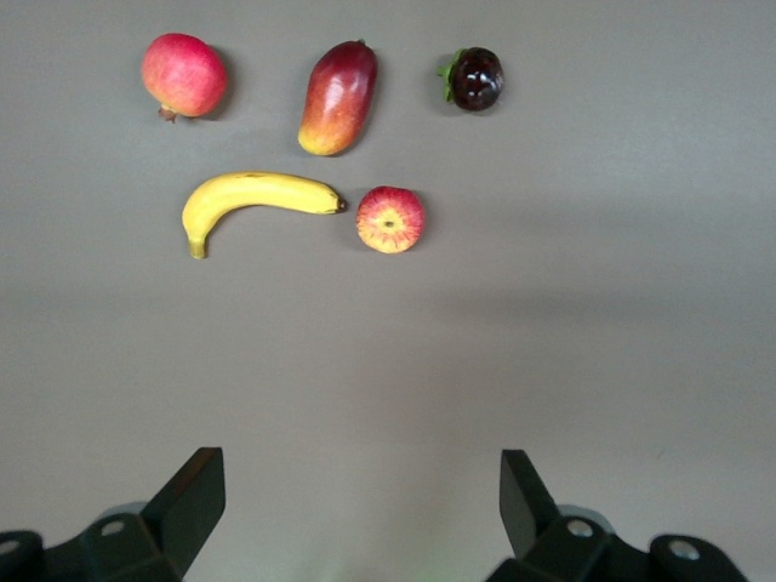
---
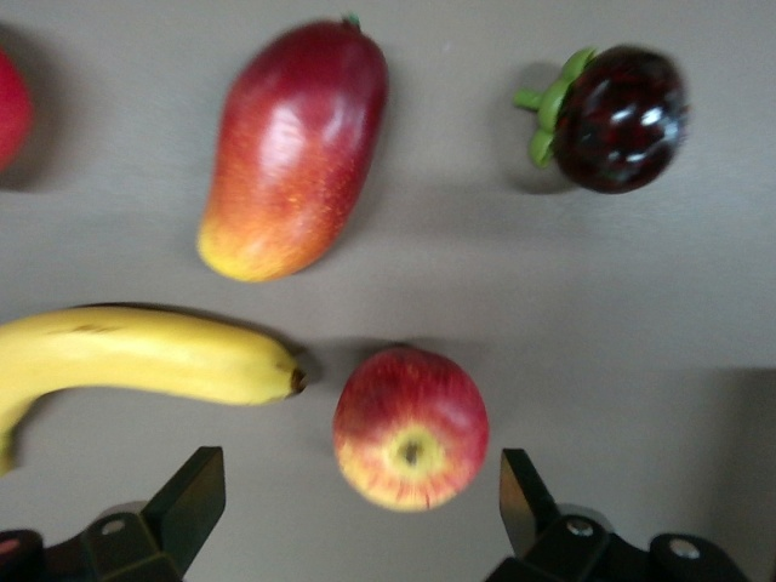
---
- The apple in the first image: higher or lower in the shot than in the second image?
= higher
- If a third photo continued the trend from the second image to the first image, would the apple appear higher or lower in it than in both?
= higher
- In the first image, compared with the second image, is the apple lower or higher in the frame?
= higher
